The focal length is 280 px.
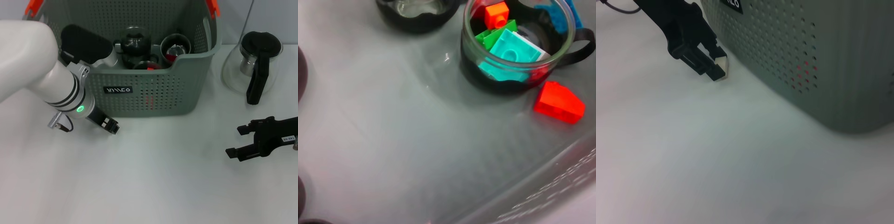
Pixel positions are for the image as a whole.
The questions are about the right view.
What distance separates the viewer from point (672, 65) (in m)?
0.424

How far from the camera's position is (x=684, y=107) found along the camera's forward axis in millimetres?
360

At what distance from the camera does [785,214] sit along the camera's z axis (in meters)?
0.246

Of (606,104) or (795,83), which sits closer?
(795,83)

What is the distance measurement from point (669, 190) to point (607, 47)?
0.332 meters

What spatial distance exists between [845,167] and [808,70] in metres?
0.096

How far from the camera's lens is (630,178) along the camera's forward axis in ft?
1.006

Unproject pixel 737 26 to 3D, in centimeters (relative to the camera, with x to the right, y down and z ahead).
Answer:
(-1.2, -9.8, 32.2)

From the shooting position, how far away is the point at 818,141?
28.6cm

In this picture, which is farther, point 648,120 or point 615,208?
point 648,120

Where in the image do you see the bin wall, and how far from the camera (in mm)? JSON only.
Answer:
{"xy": [820, 56], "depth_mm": 220}

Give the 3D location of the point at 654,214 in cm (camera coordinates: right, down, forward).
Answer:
(-8.9, 9.7, 27.3)

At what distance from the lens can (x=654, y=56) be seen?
1.479 feet

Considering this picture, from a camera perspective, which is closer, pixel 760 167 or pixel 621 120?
pixel 760 167

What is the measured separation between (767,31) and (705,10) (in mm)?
191

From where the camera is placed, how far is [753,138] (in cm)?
30.5

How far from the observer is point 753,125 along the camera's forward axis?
31.7 centimetres
